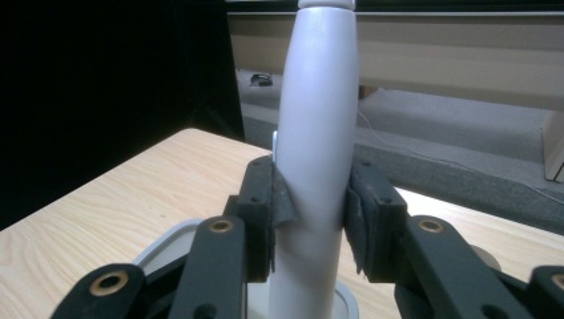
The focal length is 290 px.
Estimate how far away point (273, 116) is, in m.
1.931
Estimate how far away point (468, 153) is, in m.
1.502
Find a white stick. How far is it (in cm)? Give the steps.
Location: (319, 85)
Endpoints: (277, 156), (349, 163)
Span in the image = √((349 - 277)² + (163 - 156)²) = 72 px
Physical span ≈ 2.3 cm
Depth = focal length × physical span / span in the image = 290 × 2.3 / 72 = 9.3 cm
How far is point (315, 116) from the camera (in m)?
0.087
